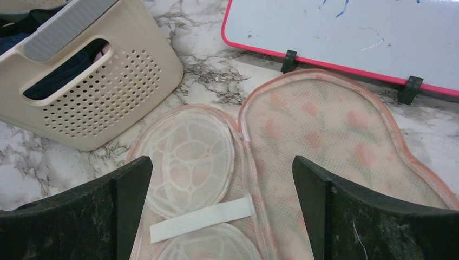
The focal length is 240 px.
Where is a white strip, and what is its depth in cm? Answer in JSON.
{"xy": [201, 219], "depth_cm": 29.9}
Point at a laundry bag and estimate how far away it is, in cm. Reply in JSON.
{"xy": [325, 141], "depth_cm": 29.7}
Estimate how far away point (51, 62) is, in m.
0.252
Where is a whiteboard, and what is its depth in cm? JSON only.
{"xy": [346, 32], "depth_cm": 29.3}
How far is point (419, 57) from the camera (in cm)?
26.0
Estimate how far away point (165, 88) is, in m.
0.387
